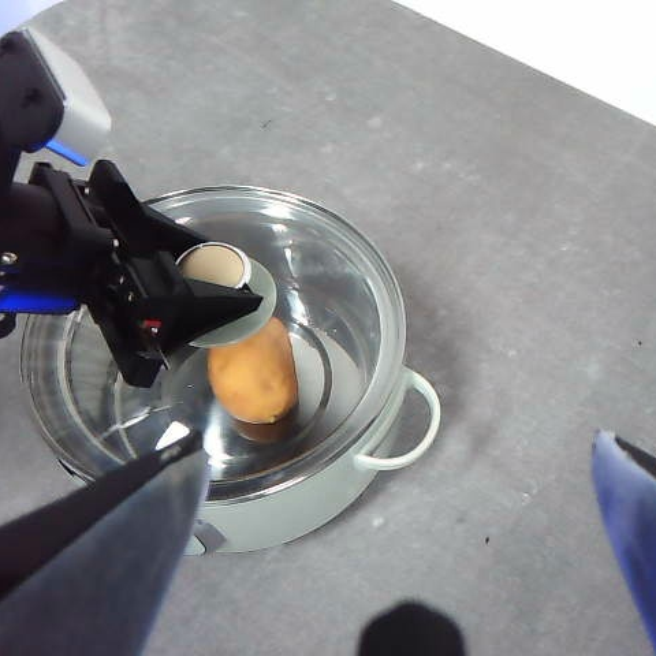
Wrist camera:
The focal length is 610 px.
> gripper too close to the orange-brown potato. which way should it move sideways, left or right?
right
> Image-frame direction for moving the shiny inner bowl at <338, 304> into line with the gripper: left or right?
right
